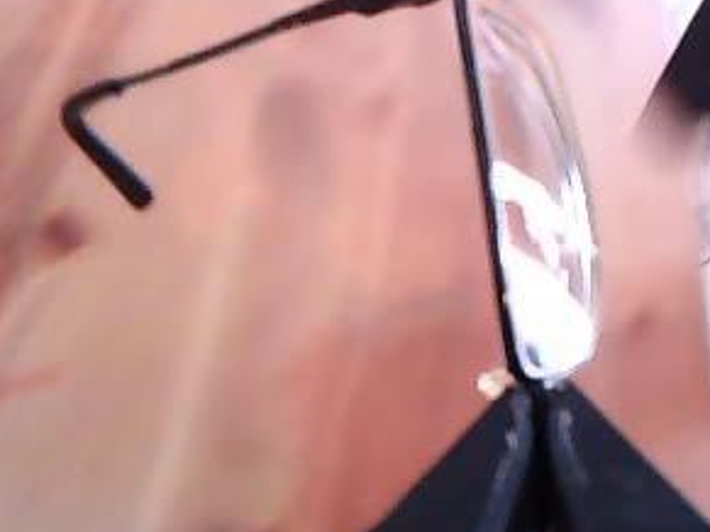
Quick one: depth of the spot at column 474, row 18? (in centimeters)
12.8 centimeters
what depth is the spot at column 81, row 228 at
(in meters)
0.319 meters
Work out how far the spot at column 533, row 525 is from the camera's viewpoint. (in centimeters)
12.0 centimeters
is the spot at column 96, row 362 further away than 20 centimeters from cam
yes
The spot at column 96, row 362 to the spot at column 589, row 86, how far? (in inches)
9.8 inches
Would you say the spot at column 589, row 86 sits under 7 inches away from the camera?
no
